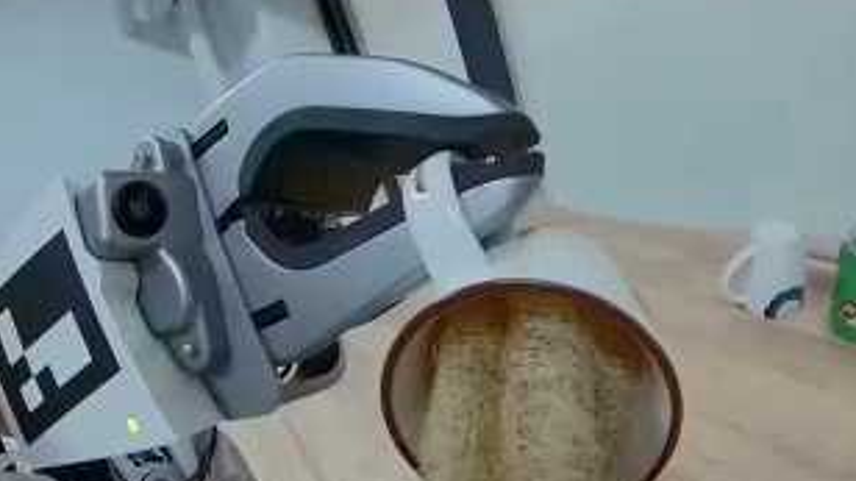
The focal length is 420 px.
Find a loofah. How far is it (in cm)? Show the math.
Position in the image: (529, 390)
Endpoints: (420, 451), (611, 468)
Apparent span = sqrt((611 - 420)^2 + (468 - 451)^2) = 192 px
Actual span: about 4.8 cm
Depth = focal length * actual span / apparent span = 420 * 4.8 / 192 = 10.5 cm
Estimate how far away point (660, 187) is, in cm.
100.5
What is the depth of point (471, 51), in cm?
114.6
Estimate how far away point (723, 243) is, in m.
0.572
